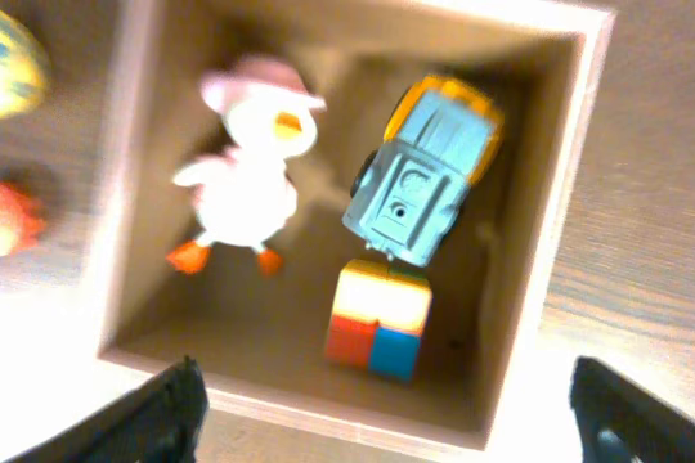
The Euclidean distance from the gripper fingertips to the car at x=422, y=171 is 122 mm.
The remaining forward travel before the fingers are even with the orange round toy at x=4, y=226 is 174 mm.
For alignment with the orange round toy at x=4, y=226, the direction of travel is left.
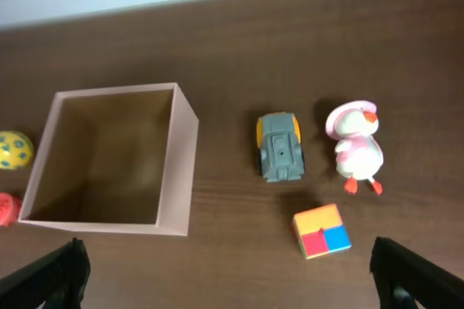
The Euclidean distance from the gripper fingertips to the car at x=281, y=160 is 253 mm.
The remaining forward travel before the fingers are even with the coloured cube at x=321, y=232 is 178 mm.
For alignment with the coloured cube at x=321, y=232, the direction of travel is right.
